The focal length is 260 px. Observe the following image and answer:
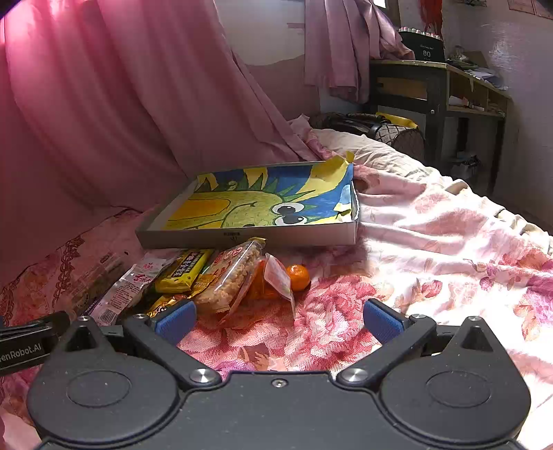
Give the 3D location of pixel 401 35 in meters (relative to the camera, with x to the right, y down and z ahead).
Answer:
(0.434, -0.719, 0.621)

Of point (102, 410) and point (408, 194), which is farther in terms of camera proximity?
point (408, 194)

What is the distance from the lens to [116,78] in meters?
0.436

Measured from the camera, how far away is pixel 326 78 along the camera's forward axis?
736 mm

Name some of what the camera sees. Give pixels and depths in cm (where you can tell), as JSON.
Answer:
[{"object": "black box", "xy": [423, 47], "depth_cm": 63.3}, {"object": "clear puffed-rice packet", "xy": [230, 273]}, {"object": "small orange fruit", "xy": [299, 277], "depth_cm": 30.1}]

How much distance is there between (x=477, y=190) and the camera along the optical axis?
56.14 inches

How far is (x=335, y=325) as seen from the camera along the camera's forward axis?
0.873 ft

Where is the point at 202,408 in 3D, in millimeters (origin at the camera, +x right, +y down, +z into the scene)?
(-16, 36, 45)

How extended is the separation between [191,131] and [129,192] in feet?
0.729

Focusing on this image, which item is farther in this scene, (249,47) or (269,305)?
(249,47)

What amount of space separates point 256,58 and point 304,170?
1.408 ft

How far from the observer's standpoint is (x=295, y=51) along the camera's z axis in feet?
2.217

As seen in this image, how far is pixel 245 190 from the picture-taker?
524mm

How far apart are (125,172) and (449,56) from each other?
176.0 centimetres

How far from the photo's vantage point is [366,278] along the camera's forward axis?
11.86 inches

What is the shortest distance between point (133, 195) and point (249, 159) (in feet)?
1.006

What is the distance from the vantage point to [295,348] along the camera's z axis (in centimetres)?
24.9

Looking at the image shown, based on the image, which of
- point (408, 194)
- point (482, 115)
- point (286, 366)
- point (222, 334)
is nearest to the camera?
point (286, 366)
